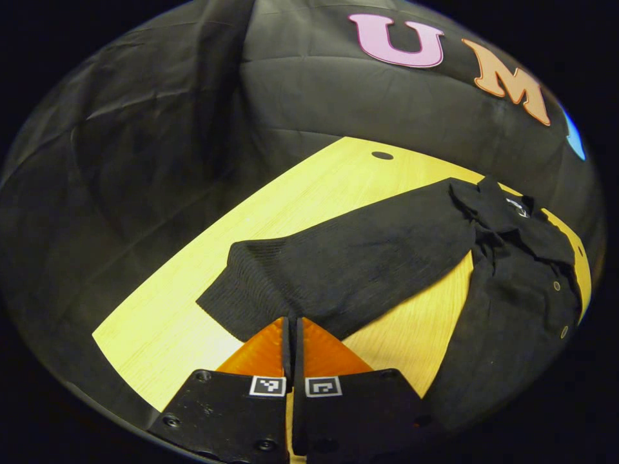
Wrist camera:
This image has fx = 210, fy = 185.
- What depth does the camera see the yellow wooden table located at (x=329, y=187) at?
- 292 mm from the camera.
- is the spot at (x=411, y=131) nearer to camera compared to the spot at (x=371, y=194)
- No.
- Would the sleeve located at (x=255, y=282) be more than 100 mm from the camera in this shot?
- Yes.
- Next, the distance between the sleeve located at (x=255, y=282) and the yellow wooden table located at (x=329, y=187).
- Roughly 199 mm.
